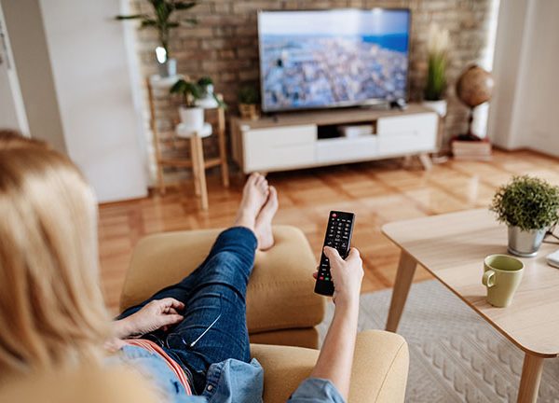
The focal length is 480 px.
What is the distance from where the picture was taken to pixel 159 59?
2.83 meters

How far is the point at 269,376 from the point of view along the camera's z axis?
38.6 inches

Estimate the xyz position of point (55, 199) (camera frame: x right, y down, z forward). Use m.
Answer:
(-0.22, 0.00, 0.47)

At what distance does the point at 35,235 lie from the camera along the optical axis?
46 centimetres

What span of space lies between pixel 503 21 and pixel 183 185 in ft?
9.27

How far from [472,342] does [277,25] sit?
232 centimetres

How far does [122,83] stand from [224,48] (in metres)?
0.79

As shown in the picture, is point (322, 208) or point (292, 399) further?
point (322, 208)

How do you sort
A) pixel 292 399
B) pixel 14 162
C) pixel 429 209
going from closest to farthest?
pixel 14 162 → pixel 292 399 → pixel 429 209

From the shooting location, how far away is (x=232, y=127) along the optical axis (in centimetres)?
340

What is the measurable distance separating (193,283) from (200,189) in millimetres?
1726

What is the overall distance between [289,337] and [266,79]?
7.37ft

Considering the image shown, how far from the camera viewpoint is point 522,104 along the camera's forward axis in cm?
388

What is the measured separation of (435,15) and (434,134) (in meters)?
0.98

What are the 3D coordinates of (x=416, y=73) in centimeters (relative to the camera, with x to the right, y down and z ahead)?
(111, -103, 386)

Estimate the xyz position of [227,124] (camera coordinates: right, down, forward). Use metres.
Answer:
(-0.39, -0.57, 3.56)

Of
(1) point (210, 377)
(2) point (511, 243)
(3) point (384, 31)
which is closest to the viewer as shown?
(1) point (210, 377)

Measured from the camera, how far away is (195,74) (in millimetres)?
3307

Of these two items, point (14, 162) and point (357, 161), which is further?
point (357, 161)

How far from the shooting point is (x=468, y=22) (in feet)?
12.6

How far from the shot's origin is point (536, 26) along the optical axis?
12.1 ft

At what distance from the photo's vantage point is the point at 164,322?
1.07 m

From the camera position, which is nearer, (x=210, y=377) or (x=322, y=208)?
(x=210, y=377)
